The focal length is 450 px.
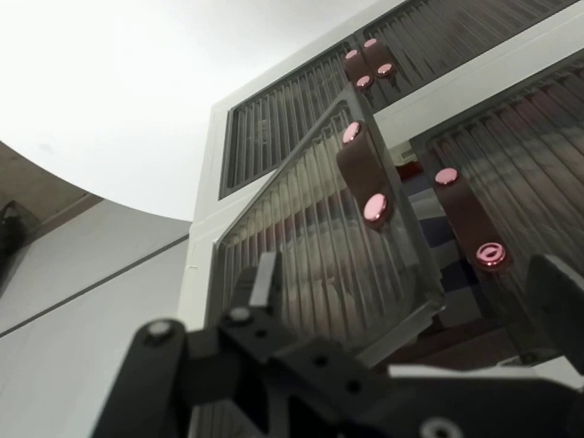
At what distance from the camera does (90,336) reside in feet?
3.431

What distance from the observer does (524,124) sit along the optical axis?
12.36 inches

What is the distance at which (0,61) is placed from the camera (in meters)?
0.628

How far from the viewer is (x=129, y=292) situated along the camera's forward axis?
3.586 feet

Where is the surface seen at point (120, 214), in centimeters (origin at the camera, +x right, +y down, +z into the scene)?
(-55.2, -1.5, 148.3)

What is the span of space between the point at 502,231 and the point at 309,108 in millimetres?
298

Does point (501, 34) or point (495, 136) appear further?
point (501, 34)

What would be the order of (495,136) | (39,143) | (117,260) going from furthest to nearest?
(117,260)
(39,143)
(495,136)

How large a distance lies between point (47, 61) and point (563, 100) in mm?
630

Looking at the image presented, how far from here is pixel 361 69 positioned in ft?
1.578

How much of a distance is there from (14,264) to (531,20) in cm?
180.2

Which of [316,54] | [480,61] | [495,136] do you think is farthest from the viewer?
[316,54]

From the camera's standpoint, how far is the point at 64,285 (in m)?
1.322

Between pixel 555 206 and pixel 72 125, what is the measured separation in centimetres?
66.6

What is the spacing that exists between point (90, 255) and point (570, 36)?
133.9cm

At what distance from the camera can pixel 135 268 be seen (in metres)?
1.151

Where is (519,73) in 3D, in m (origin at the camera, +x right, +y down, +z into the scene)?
(0.180, -0.115, 0.343)

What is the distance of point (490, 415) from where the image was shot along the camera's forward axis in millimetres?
84

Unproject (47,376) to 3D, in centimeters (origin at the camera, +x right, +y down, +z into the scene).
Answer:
(-54.2, 35.1, 103.0)

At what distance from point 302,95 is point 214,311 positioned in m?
0.298

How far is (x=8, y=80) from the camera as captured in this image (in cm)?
64.6

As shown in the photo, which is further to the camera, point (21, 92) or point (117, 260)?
point (117, 260)
